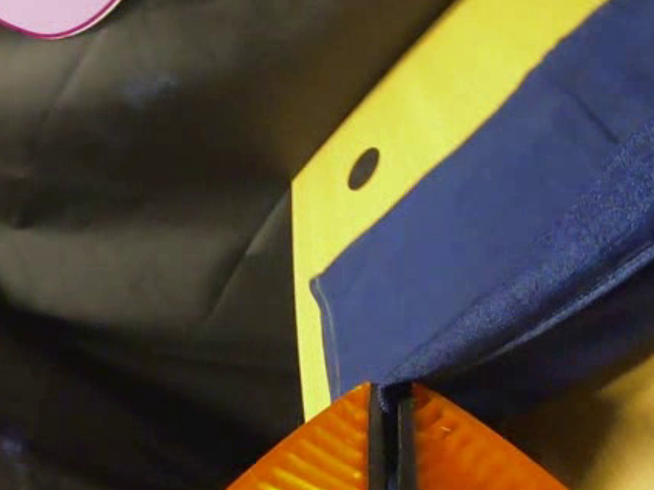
[request] 1500 millimetres — is pixel <17, 335> closer than that to the camera?
(1) Yes
(2) No
[reply] (1)
[request] Pixel <107, 436> — depth?
(1) 612 millimetres
(2) 2061 millimetres
(3) 3782 millimetres
(4) 1123 millimetres
[reply] (1)
[request] Find the depth of pixel <187, 381>.
(1) 397 millimetres
(2) 822 millimetres
(3) 572 millimetres
(4) 276 millimetres
[reply] (2)
[request] Estimate the distance that separates pixel <68, 268> and pixel <187, 381>.
(1) 142 millimetres
(2) 205 millimetres
(3) 295 millimetres
(4) 424 millimetres
[reply] (3)
